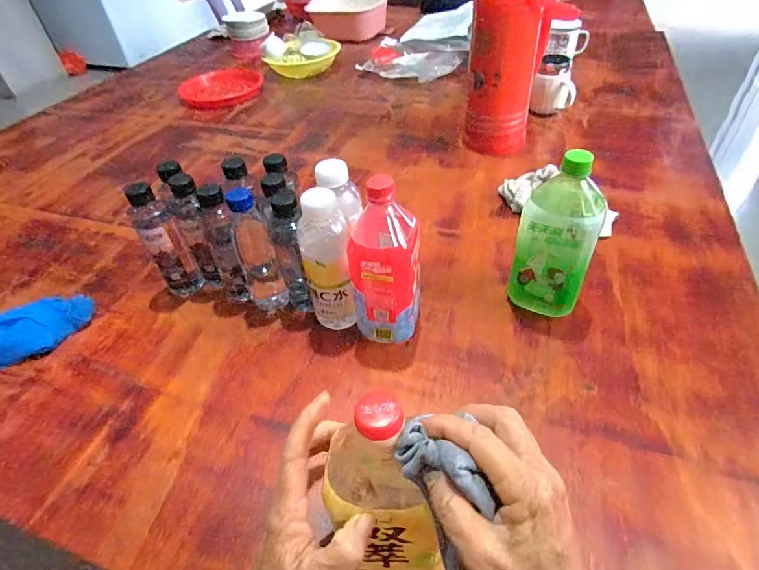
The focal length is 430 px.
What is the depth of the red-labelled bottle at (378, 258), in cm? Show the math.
Opposite edges: (383, 174), (382, 343)
True span ≈ 20.2 cm
Span in the image = √((383 − 382)² + (343 − 174)²) = 169 px
Depth = focal length × true span ÷ span in the image = 430 × 20.2 ÷ 169 = 51.4 cm
